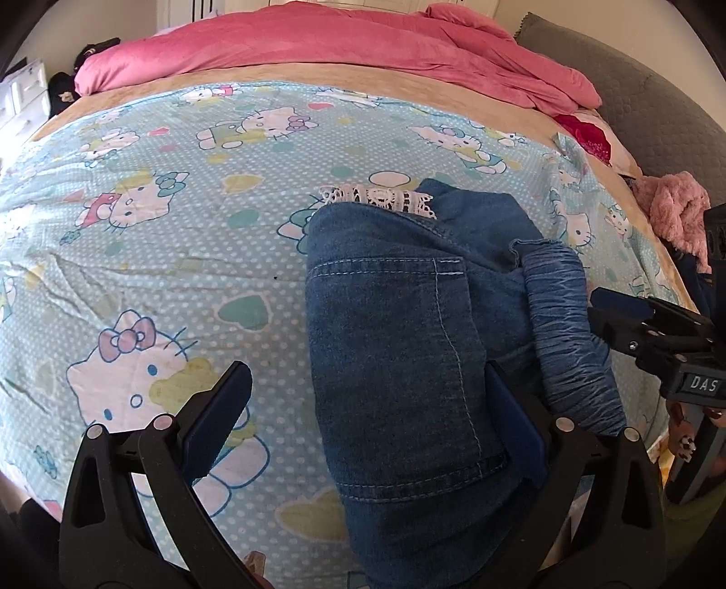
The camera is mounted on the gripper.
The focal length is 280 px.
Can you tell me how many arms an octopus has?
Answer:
Eight arms
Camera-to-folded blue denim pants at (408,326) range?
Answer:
10.5 cm
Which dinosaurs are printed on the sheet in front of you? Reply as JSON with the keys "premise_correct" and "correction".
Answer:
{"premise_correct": false, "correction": "The sheet is printed with Hello Kitty characters, not dinosaurs."}
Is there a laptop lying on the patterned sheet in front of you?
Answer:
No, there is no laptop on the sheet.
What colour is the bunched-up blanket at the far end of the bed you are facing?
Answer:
The blanket at the far end is pink.
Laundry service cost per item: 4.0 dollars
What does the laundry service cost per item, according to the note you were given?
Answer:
4.0 dollars
